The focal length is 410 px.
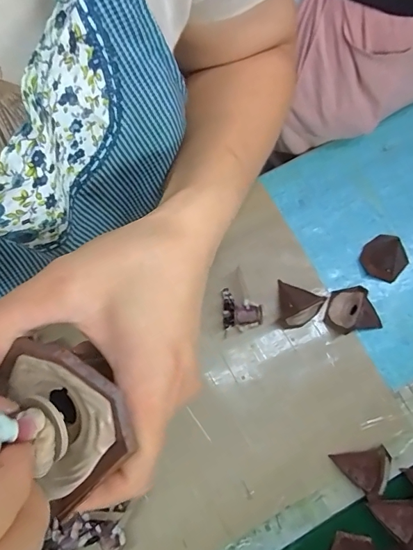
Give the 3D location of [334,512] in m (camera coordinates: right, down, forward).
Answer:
(0.163, 0.301, 0.518)

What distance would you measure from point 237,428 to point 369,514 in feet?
0.638

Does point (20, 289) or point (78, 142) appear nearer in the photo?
point (20, 289)

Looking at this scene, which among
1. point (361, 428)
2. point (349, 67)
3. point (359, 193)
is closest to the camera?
point (349, 67)

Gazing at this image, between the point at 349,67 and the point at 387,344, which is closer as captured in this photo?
the point at 349,67

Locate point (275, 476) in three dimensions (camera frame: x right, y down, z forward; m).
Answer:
(0.087, 0.254, 0.515)

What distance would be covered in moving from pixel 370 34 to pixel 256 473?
0.529 meters

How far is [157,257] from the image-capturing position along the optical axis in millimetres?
179

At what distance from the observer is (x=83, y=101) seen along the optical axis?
0.611ft

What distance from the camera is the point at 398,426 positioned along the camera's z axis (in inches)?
21.03

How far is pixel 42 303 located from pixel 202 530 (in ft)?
1.509

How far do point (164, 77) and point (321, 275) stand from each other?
43.0cm

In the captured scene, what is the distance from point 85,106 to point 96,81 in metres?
0.013

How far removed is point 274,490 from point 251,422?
0.086 meters

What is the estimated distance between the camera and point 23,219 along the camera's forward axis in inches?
7.02

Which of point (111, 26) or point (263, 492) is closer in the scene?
point (111, 26)

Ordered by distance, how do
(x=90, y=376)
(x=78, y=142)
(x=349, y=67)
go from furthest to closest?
(x=349, y=67) → (x=78, y=142) → (x=90, y=376)

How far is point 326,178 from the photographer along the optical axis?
24.73 inches

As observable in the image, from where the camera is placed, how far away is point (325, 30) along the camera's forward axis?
1.504ft

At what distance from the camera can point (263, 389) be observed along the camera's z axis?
54.4 centimetres

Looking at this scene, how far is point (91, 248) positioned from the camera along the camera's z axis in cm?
17.2

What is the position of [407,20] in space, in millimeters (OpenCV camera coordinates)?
(209, -265, 425)

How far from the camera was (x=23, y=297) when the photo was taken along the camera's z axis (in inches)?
6.41
